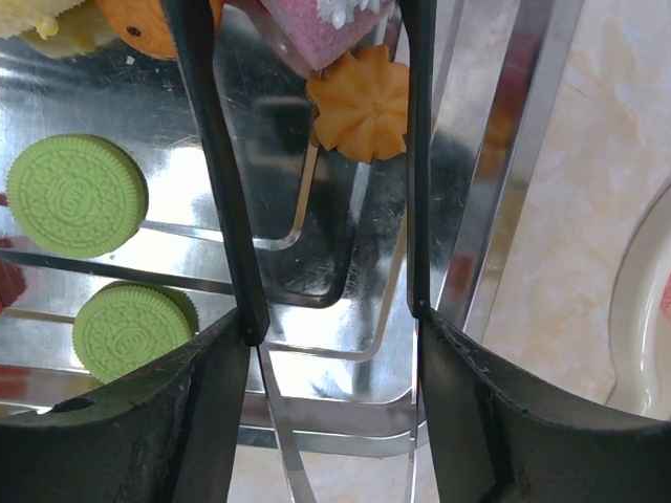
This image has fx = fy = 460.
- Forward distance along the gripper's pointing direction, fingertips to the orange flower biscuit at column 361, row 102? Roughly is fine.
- Around 7cm
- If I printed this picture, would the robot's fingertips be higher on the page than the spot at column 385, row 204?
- No
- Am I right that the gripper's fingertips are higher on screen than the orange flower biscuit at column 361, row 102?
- No
